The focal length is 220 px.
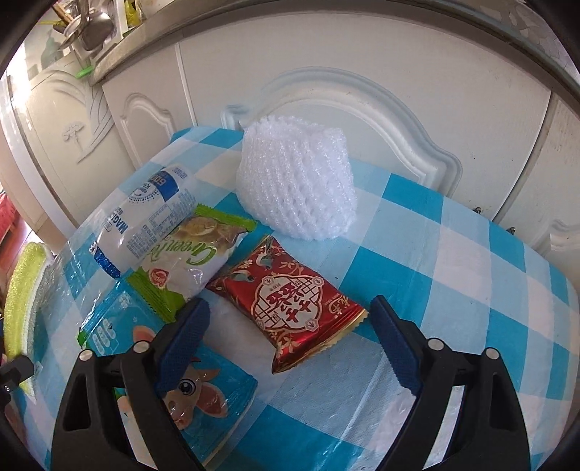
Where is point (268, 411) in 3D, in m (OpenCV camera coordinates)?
(-0.011, 0.085, 0.086)

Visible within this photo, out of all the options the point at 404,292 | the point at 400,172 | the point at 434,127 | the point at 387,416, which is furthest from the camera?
the point at 400,172

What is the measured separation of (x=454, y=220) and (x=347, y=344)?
5.63 inches

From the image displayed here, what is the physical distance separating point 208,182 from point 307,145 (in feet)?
0.400

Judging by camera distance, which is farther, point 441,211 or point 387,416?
point 441,211

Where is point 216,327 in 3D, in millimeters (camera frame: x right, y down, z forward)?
(-42, 49, 115)

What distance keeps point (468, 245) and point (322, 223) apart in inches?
5.01

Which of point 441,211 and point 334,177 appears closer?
point 334,177

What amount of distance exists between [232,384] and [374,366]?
7.2cm

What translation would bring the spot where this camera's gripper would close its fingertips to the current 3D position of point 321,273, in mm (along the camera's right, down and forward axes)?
(17, -16, 5)

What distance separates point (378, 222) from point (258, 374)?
12.9cm

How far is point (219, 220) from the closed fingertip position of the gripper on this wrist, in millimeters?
68

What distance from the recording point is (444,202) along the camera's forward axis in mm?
170

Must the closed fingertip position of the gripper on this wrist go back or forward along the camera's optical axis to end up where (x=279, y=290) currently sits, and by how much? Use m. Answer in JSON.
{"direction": "back", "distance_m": 0.022}

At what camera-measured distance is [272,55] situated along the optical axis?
6.41 inches

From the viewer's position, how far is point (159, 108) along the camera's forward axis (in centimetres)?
29.5

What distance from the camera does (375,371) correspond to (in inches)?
3.80

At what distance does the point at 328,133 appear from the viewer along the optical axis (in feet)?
0.348

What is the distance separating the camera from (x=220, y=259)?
4.78 inches

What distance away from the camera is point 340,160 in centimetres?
11.1

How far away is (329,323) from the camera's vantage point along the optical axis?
9.8 centimetres

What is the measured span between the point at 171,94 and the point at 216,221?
0.941 ft

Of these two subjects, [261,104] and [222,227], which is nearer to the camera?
[222,227]

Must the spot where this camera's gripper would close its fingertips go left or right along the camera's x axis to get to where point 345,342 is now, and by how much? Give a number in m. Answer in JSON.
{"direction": "right", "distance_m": 0.027}

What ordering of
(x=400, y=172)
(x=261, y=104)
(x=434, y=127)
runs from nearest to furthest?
(x=434, y=127), (x=400, y=172), (x=261, y=104)

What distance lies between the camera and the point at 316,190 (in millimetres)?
119

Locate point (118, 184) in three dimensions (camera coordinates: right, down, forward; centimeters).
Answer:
(-59.3, -19.0, 57.8)
